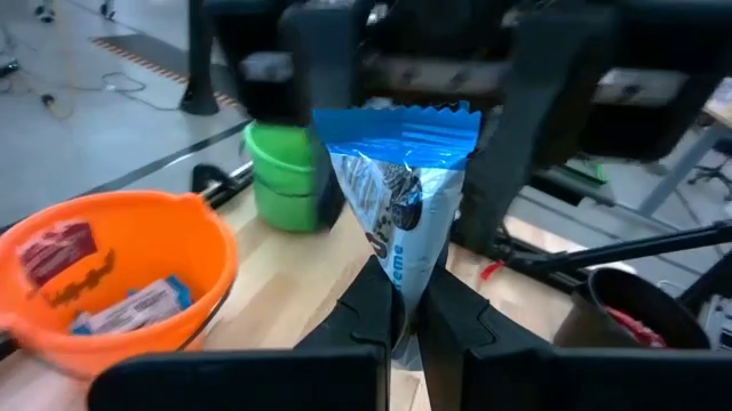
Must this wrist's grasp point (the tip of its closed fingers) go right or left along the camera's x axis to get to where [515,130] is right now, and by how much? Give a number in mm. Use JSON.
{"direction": "right", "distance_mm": 33}

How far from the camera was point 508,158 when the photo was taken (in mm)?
106

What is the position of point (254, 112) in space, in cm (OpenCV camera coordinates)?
(-5.4, -4.6, 17.5)

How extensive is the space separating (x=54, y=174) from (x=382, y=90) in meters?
2.153

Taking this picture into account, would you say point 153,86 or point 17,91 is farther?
point 153,86

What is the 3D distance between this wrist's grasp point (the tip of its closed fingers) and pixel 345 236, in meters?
0.493

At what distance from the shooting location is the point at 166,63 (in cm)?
302.9

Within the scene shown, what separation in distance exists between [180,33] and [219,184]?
3866mm

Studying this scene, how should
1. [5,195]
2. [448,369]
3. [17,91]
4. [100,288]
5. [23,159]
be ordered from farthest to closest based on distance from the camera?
[17,91] → [23,159] → [5,195] → [100,288] → [448,369]

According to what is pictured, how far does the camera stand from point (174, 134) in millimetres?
2254

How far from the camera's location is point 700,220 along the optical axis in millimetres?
3094

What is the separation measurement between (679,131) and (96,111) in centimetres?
278.8

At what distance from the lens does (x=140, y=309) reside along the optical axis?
0.349 meters

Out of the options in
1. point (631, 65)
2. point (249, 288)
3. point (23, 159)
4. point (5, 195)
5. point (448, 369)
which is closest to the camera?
point (448, 369)

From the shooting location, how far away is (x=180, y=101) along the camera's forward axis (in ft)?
8.554

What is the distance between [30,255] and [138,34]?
3.879m

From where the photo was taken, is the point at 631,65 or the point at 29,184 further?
the point at 29,184

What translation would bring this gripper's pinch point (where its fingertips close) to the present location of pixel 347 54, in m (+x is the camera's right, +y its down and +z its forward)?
(-0.018, -0.074, 0.021)

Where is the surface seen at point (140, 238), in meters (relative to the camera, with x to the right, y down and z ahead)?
(-0.229, 0.029, 0.368)

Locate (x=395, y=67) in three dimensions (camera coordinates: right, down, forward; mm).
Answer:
(10, -57, 148)

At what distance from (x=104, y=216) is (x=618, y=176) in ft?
12.903

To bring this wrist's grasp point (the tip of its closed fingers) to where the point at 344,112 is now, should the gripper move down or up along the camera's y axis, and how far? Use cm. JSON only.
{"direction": "up", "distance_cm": 4.1}

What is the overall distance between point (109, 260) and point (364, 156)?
386 millimetres

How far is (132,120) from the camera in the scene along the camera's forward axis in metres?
2.252

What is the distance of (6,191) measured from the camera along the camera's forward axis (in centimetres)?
156.0

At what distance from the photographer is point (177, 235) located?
373mm

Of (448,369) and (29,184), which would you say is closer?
(448,369)
